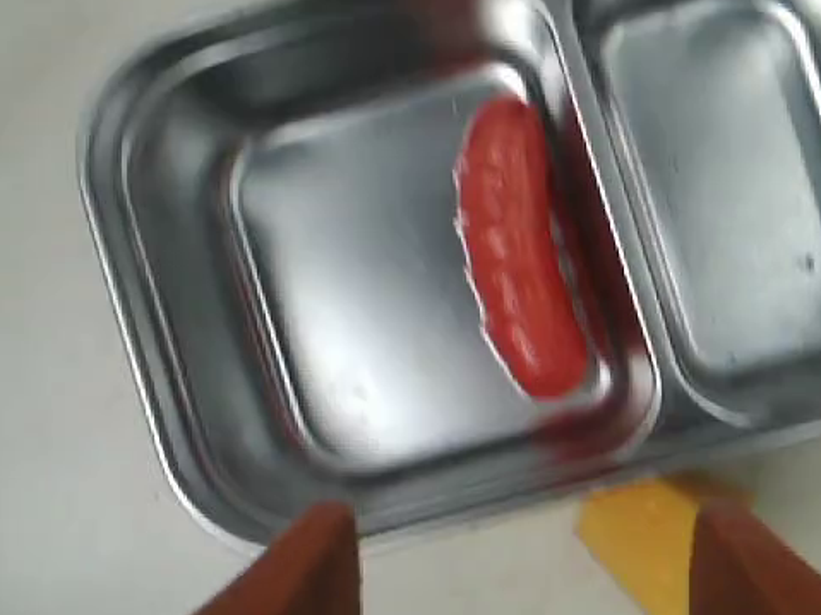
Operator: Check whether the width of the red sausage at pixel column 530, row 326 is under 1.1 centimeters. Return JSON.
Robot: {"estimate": false}
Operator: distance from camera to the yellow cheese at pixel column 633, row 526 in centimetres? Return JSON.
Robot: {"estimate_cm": 25.3}
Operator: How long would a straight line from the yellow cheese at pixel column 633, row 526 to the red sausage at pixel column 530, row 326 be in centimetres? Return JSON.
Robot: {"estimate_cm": 6.8}
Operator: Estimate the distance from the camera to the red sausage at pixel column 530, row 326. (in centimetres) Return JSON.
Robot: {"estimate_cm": 24.6}
